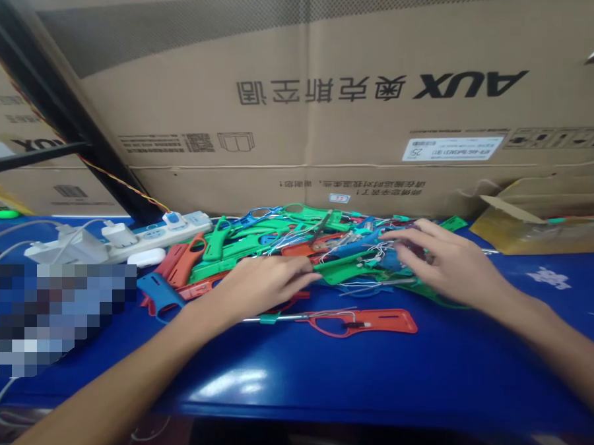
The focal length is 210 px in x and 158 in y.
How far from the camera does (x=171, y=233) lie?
0.424m

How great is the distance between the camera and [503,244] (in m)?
0.393

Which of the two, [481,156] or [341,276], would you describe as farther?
[481,156]

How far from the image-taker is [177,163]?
406 millimetres

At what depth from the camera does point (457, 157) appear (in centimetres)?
36.8

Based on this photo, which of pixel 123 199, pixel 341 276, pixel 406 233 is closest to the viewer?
pixel 406 233

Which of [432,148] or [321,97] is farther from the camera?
[432,148]

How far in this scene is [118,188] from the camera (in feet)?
1.424

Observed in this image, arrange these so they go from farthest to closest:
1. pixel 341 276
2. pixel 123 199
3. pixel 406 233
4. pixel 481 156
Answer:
pixel 123 199, pixel 481 156, pixel 341 276, pixel 406 233

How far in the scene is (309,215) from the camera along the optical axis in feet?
1.492

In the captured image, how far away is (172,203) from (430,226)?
0.517m

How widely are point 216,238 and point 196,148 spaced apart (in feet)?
0.723

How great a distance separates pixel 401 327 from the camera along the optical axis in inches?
10.57

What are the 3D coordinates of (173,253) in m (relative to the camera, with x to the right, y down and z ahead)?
(-0.228, 0.075, 0.390)

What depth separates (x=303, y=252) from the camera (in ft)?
1.184

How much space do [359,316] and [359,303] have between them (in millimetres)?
24

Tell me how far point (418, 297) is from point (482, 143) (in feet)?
1.129

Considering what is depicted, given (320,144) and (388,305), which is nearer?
(388,305)

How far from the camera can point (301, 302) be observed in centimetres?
30.1

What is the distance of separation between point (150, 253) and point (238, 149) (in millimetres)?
296

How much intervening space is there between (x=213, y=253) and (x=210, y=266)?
29mm

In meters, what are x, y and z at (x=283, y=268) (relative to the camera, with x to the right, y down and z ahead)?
(-0.016, 0.071, 0.246)

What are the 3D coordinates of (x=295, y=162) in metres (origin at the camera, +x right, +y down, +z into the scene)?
(-0.002, -0.150, 0.395)
